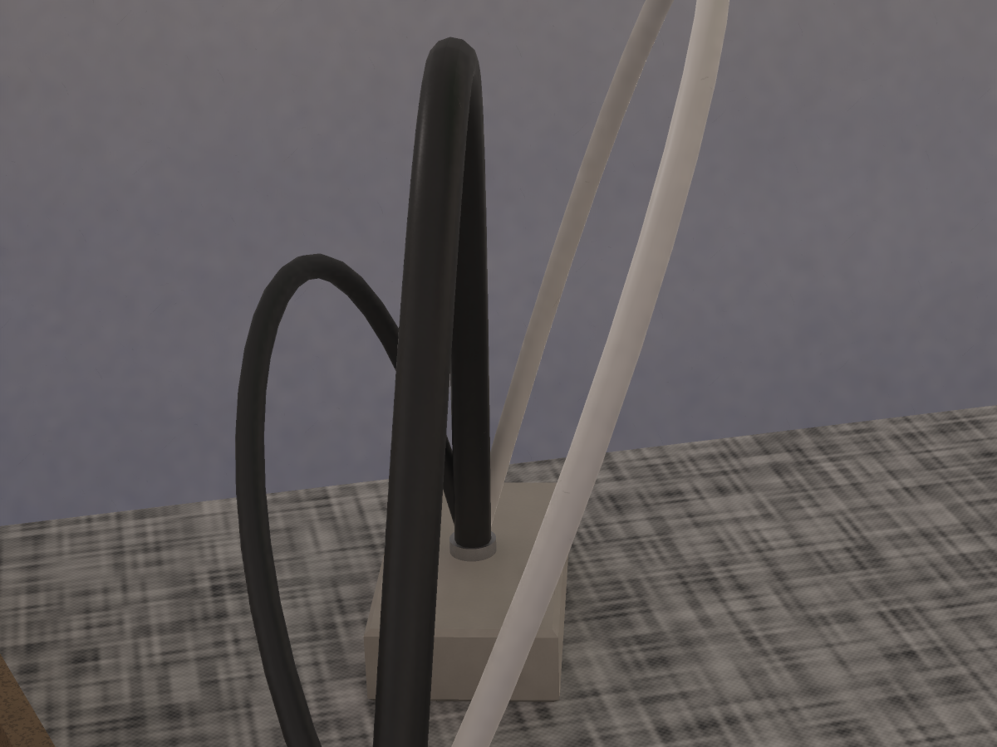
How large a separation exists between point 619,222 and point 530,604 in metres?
0.69

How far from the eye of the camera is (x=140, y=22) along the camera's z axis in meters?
1.00

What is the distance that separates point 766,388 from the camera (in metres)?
1.16

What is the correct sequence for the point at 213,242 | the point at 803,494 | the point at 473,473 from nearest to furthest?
the point at 473,473, the point at 803,494, the point at 213,242

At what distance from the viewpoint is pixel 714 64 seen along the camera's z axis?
0.45 m

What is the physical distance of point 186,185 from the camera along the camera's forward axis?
3.395ft

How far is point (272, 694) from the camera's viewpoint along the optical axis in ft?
1.53

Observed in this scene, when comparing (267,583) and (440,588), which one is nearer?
(267,583)

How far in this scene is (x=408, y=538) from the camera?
0.45 metres

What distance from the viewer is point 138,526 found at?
788 mm

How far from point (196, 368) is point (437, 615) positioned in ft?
1.48

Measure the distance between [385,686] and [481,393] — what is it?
0.711ft

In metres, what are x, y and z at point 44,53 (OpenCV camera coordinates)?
(-0.234, -0.165, 0.993)

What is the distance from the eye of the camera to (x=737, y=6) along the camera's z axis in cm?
106.4

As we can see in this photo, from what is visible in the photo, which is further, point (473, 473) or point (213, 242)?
point (213, 242)

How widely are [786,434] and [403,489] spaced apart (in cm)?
42.9

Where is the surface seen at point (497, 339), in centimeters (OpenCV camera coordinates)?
(-0.1, -1.9, 110.8)

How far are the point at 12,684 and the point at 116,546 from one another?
0.24 metres

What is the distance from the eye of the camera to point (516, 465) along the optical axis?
2.726ft

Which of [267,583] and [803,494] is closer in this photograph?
[267,583]

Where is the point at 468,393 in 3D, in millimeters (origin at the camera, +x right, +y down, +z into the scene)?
(-10, 7, 652)

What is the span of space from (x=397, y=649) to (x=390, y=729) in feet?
0.06

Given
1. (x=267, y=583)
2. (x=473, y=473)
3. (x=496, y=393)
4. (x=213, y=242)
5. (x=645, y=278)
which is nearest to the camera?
(x=645, y=278)
